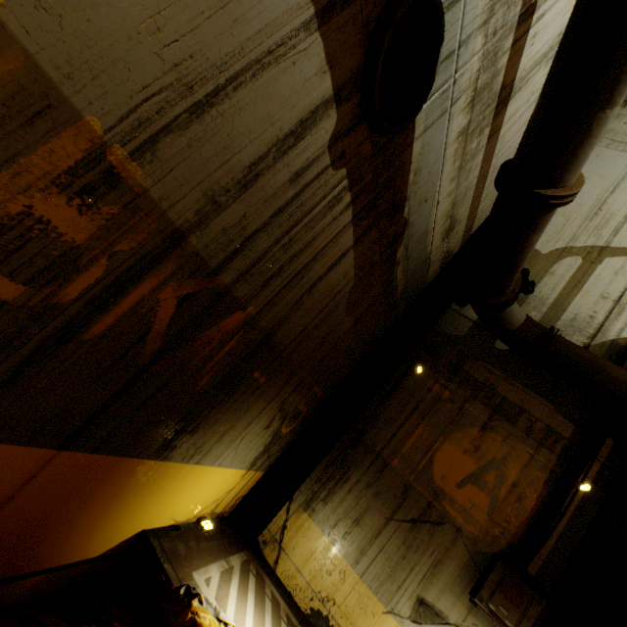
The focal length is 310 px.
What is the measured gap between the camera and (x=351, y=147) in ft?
7.45

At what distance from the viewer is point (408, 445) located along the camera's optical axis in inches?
184

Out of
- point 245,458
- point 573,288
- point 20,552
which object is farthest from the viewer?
point 573,288

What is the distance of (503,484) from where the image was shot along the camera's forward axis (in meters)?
4.19

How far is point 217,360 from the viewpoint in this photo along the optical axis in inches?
97.7

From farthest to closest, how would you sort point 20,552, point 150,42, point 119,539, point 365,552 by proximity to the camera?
point 365,552 → point 119,539 → point 20,552 → point 150,42

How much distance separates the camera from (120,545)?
9.64 feet

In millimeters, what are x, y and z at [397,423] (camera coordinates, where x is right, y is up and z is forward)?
(1295, -1704, 4848)

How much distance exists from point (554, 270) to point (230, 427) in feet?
19.0

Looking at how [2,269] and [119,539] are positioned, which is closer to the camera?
[2,269]

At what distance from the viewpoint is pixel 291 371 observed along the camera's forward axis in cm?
355

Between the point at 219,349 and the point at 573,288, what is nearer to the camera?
the point at 219,349

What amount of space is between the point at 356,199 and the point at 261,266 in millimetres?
1046

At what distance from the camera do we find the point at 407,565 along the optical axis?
13.2 ft

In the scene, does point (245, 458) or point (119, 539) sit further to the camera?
point (245, 458)

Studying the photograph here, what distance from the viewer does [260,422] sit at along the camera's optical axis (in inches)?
145

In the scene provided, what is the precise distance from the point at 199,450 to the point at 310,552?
259 cm

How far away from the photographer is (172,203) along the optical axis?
1.56 m

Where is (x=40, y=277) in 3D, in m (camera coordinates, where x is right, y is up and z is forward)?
(-1.16, 0.15, 1.33)

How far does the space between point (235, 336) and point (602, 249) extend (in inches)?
254

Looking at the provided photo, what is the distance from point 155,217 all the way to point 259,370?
6.00ft

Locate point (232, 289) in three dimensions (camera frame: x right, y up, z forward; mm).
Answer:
(-563, 167, 2186)

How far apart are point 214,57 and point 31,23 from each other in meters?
0.62
